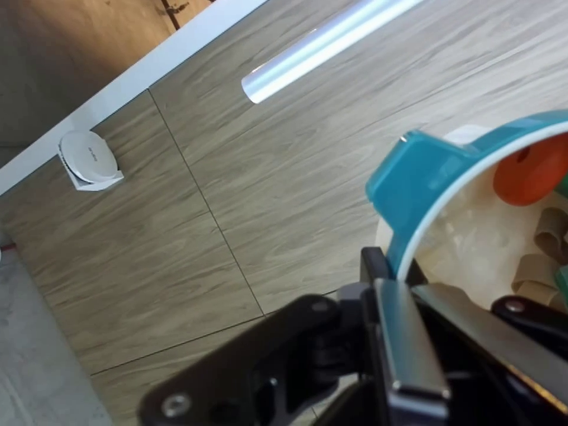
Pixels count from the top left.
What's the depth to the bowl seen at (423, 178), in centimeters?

From the lens, the bowl seen at (423, 178) is about 13.1 cm away.

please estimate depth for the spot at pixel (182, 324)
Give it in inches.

From the lens, the spot at pixel (182, 324) is about 77.7 in away.

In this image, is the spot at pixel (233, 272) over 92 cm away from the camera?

Yes

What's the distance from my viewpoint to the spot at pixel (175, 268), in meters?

The spot at pixel (175, 268) has a depth from the camera of 1.925 m.

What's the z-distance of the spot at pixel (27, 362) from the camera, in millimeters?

From the viewpoint of this photo, the spot at pixel (27, 362) is 2158 mm away.

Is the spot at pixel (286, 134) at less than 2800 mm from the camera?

Yes

